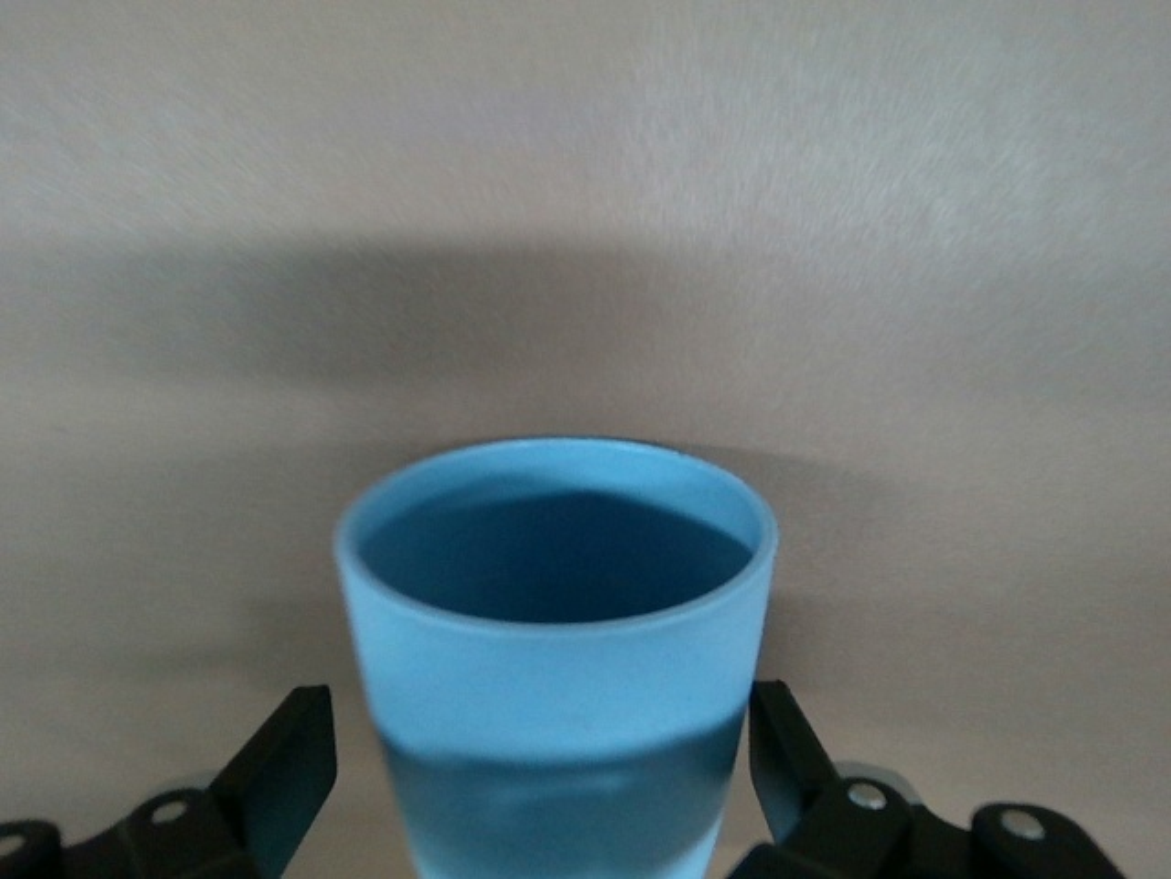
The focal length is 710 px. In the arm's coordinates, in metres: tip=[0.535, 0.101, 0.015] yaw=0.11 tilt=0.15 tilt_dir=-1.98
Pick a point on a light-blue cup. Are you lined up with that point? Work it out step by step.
Light-blue cup: at (558, 596)
Going straight down, the gripper lands at: (543, 700)
Offset right in the picture ≈ 0.002 m
Offset up in the picture ≈ 0.019 m
Picture right, in the arm's axes = (cos(yaw), sin(yaw)) = (cos(0.11), sin(0.11)) = (0.994, 0.110)
Picture up, in the arm's axes = (-sin(yaw), cos(yaw)) = (-0.110, 0.994)
Move = offset right × picture right + offset up × picture up = 0.002 × (0.994, 0.110) + 0.019 × (-0.110, 0.994) = (0.000, 0.019) m
Target = tip + move = (0.535, 0.101) + (0.000, 0.019) = (0.535, 0.120) m
Distance to move = √(0.000² + 0.019²) = 0.019 m
Lined up (within 0.02 m)? 0.019 < 0.02, so yes
